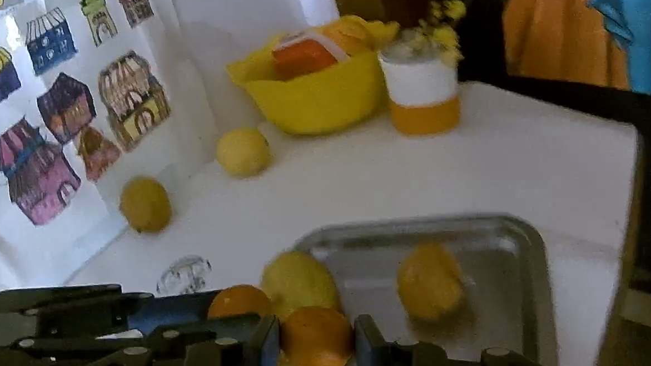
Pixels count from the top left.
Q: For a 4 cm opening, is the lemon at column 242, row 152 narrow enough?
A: no
